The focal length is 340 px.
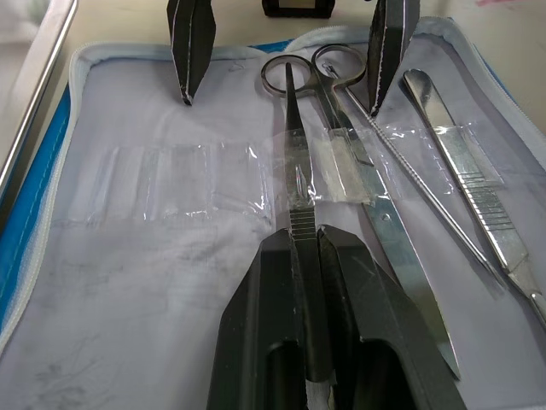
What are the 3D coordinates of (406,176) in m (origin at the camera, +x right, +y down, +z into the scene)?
(0.046, -0.010, 0.114)

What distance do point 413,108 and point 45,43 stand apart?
173mm

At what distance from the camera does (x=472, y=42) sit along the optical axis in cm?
15.1

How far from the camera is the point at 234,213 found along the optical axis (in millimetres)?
107

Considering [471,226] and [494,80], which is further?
[494,80]

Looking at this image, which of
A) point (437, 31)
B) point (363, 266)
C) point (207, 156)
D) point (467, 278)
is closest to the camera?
point (363, 266)

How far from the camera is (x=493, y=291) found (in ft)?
0.297

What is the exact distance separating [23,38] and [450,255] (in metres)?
0.225

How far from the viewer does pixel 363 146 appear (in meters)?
0.122

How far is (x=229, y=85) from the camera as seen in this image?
5.40 inches

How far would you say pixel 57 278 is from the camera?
92mm

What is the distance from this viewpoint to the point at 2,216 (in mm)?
110

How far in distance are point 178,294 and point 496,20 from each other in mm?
189

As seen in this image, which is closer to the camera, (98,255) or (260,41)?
(98,255)

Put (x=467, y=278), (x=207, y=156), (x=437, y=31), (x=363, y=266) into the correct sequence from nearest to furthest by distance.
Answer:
(x=363, y=266) < (x=467, y=278) < (x=207, y=156) < (x=437, y=31)

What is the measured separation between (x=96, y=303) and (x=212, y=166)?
0.179 feet

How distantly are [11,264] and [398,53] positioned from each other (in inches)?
5.74

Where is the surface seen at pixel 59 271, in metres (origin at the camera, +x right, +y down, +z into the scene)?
(-0.061, 0.019, 0.094)

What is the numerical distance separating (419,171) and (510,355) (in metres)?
0.060

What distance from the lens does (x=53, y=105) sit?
13.8 cm

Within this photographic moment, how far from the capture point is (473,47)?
0.142 metres

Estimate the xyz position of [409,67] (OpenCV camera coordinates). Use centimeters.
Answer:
(5.8, -5.9, 14.3)
